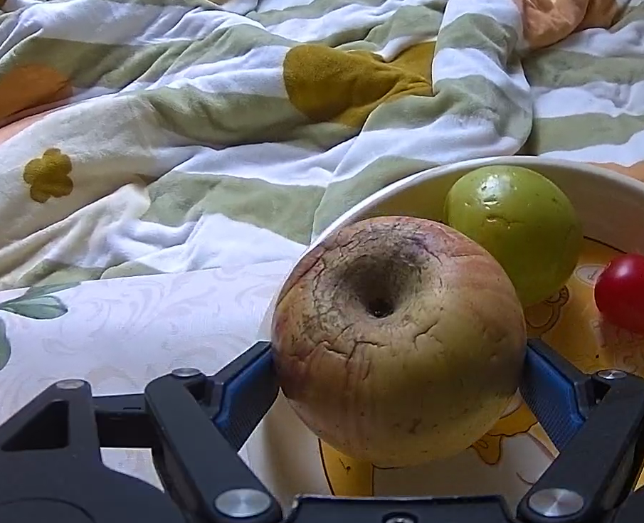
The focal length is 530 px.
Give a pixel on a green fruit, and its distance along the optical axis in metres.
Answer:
(511, 224), 0.169 metres

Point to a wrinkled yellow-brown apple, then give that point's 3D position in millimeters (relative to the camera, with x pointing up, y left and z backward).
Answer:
[398,339], at (-17, -17, -116)

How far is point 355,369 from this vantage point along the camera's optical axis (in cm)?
11.7

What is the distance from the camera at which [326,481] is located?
16.8 centimetres

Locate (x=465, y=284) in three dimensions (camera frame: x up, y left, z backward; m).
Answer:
(-0.006, -0.033, -0.121)

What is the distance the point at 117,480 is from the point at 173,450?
1.3 centimetres

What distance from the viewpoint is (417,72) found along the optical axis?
55.3 centimetres

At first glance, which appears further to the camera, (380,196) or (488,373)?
(380,196)

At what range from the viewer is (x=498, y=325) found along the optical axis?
118 mm

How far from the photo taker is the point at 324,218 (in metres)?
0.44

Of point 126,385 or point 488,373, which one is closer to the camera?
point 488,373

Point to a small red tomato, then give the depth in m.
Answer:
(634, 293), 0.168 m

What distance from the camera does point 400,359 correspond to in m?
0.11

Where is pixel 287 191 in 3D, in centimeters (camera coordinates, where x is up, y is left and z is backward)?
(6.7, 3.4, -51.0)

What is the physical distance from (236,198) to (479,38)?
31.9 centimetres

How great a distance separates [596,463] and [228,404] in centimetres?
7.4

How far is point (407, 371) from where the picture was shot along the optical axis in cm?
11.3

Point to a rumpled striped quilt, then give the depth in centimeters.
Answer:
[230, 74], 57.3 centimeters

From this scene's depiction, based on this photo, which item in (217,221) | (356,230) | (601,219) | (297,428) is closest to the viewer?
(356,230)

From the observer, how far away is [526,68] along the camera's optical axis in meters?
0.59

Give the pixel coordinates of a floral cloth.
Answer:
(115, 322)

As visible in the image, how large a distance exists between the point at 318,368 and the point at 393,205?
10.1cm
